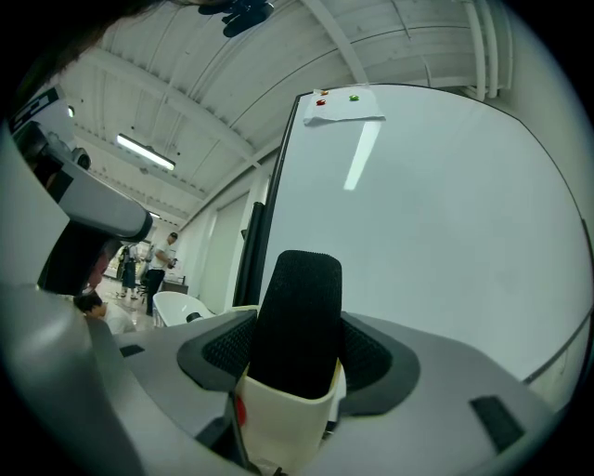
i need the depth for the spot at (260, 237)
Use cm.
21.9 centimetres

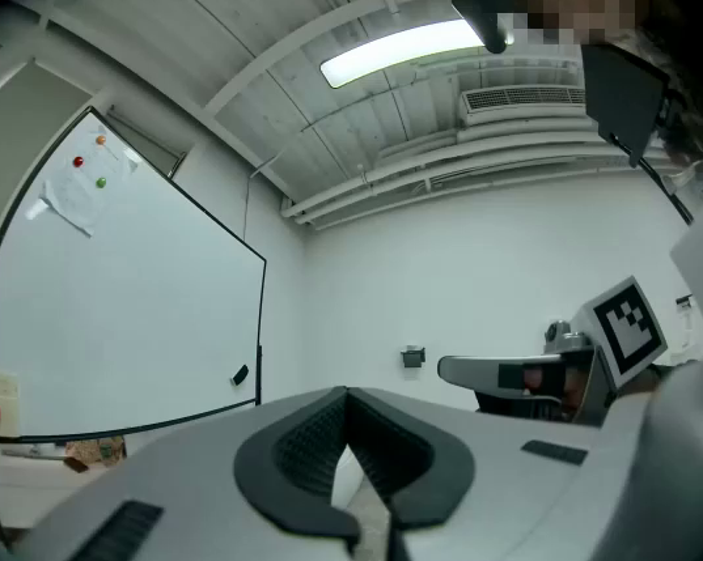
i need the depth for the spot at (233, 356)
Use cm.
87.6 centimetres

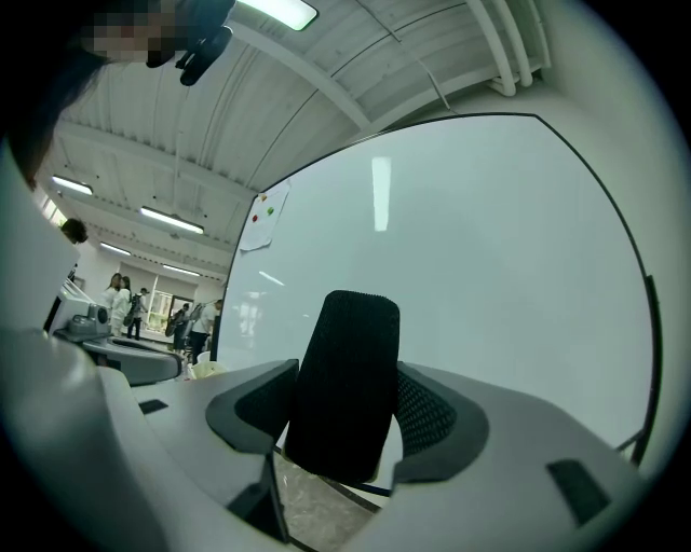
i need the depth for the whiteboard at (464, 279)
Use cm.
22.5 centimetres

